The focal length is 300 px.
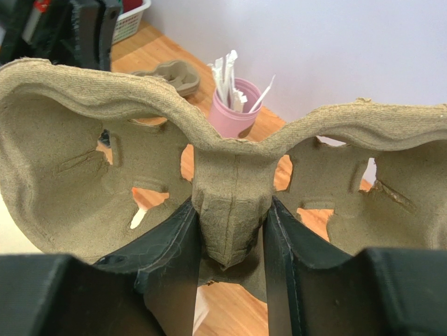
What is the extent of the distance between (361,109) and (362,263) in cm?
8.2

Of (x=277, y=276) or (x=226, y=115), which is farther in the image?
(x=226, y=115)

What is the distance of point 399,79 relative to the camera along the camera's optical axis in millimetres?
591

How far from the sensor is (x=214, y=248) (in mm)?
129

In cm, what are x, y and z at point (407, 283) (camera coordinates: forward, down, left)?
(3.2, 1.2, -2.0)

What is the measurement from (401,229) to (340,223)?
0.104ft

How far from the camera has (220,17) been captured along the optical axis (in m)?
0.762

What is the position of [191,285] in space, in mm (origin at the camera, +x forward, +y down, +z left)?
(102, 40, 11)

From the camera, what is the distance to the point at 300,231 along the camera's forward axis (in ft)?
0.310

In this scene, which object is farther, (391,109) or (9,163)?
(9,163)

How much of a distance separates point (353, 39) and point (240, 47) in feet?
0.961

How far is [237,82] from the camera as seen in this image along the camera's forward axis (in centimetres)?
67.7

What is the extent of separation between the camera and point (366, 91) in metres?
0.650

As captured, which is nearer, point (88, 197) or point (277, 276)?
point (277, 276)

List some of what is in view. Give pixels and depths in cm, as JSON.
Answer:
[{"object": "brown moulded-pulp cup carrier", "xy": [77, 140], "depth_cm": 14.7}]

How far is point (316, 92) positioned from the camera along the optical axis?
0.726 metres

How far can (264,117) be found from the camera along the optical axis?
0.835 metres

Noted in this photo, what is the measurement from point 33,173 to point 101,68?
0.162 metres
